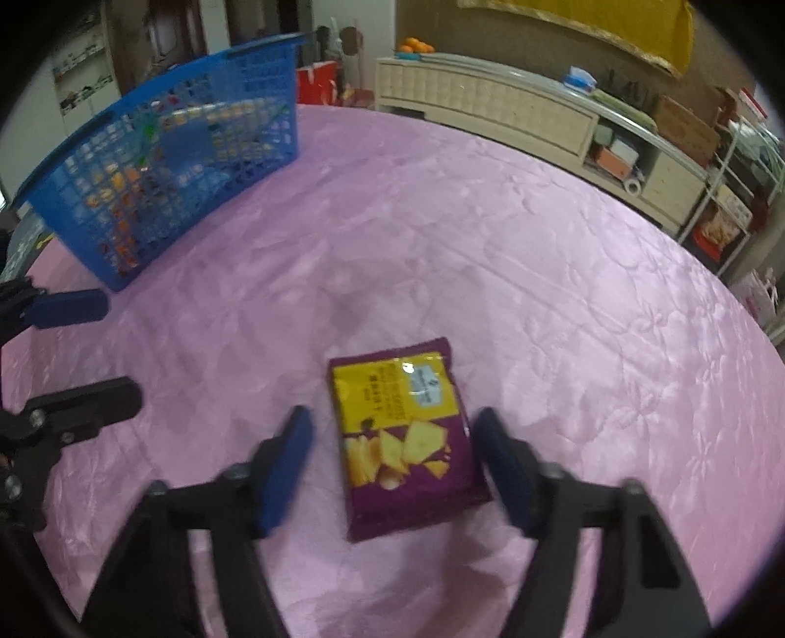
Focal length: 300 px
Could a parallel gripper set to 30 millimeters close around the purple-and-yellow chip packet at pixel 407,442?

no

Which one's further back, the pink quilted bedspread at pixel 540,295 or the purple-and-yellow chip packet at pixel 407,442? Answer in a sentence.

Of the pink quilted bedspread at pixel 540,295 and the purple-and-yellow chip packet at pixel 407,442, the camera is farther from the pink quilted bedspread.

